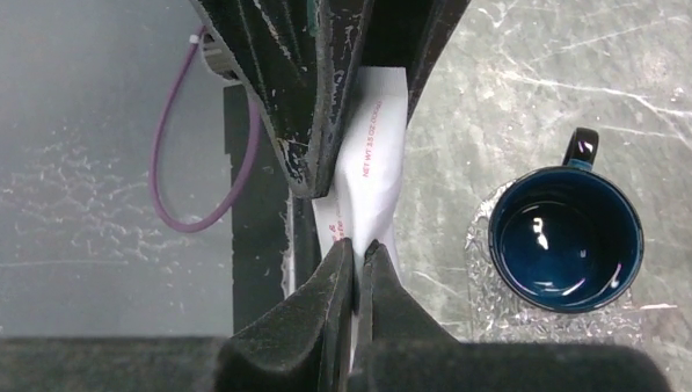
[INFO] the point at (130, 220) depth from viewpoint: 479 mm
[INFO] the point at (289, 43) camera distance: 129 mm
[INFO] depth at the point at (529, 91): 405 mm
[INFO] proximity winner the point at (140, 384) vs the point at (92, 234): the point at (140, 384)
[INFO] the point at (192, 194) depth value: 465 mm
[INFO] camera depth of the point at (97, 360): 34 mm
